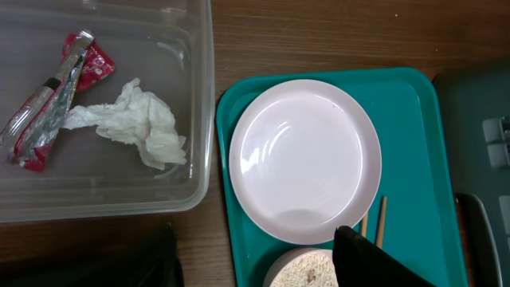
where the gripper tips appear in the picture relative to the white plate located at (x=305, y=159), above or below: below
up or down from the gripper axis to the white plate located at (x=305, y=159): down
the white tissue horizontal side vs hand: left
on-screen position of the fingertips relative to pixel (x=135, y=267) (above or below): above
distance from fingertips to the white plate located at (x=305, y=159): 223 mm
